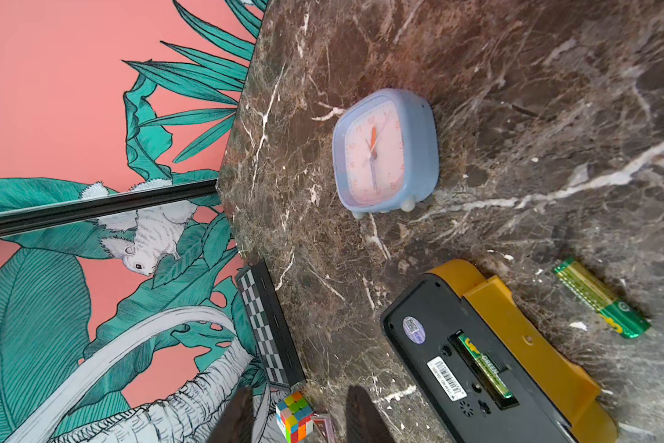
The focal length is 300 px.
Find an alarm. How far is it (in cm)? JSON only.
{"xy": [386, 160], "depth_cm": 25.1}
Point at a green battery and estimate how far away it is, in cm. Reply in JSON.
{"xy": [626, 321], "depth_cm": 16.4}
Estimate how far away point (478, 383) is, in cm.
22.4
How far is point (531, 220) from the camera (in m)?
0.20
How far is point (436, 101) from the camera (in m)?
0.24
